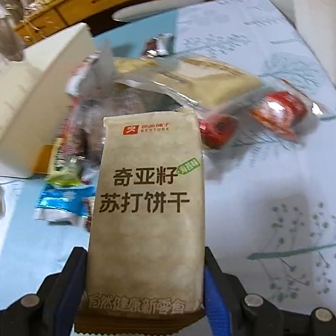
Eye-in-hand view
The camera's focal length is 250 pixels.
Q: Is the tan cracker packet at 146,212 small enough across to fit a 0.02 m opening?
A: Nope.
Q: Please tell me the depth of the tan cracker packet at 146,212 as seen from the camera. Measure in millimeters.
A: 103 mm.
